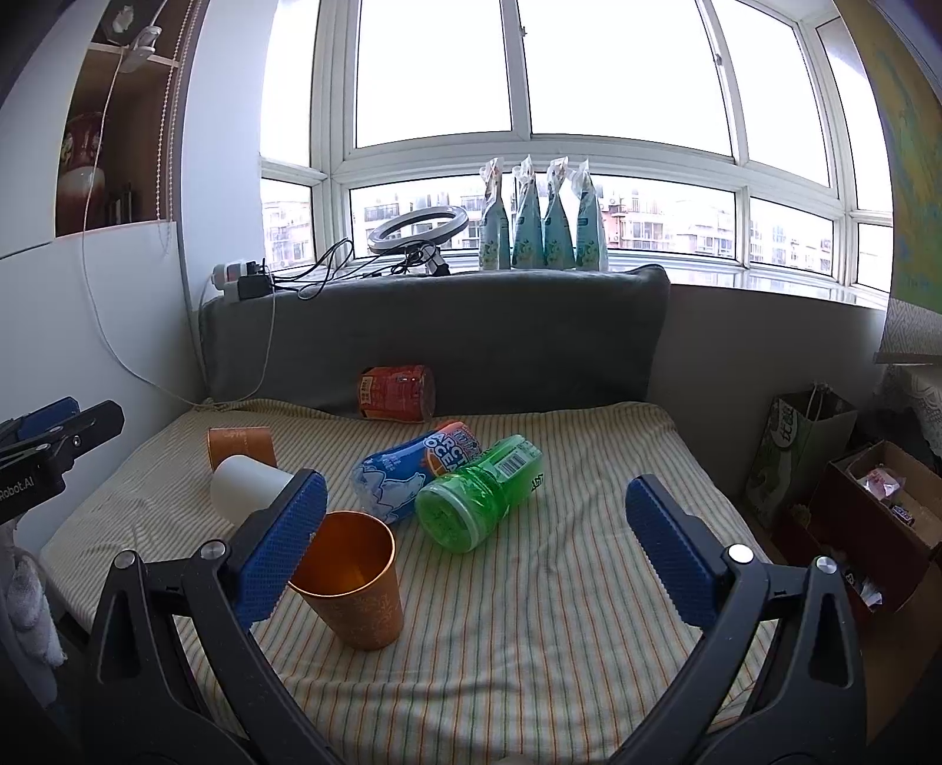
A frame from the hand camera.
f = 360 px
the green bottle width across = 5.4 cm
farther from camera (the green bottle vs the red can) = The red can
farther of the grey backrest and the orange cup at 345,575 = The grey backrest
